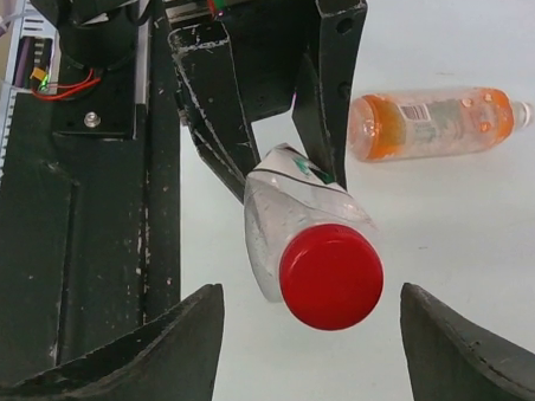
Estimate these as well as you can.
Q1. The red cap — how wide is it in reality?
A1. 33 mm.

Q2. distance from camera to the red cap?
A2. 140 mm.

